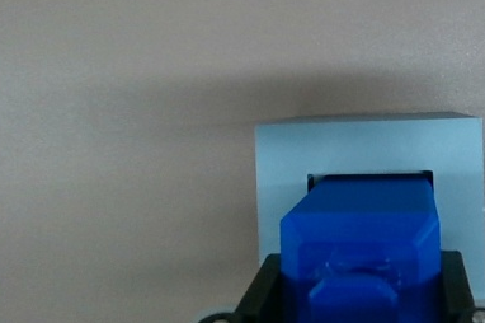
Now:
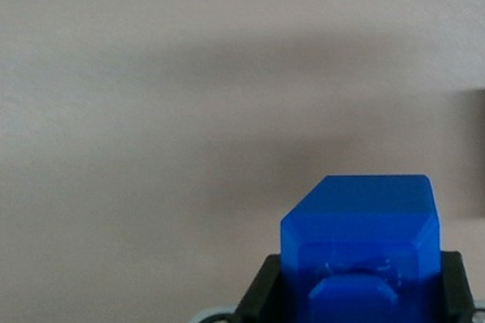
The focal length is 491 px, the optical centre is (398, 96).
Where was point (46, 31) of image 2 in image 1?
out of view
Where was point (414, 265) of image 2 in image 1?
moved
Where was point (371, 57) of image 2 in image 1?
[142, 86]
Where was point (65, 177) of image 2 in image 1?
out of view
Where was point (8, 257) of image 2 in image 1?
out of view
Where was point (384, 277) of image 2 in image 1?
moved
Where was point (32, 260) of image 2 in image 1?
out of view
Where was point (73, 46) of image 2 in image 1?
out of view
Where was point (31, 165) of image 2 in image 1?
out of view
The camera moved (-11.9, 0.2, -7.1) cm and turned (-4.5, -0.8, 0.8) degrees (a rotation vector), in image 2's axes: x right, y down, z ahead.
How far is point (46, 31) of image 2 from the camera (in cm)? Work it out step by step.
Same point in image 1: out of view, so can't triangulate
Depth ≈ 33.6 cm
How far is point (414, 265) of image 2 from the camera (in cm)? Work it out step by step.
Same point in image 1: it moved, so can't triangulate
Depth ≈ 13.0 cm
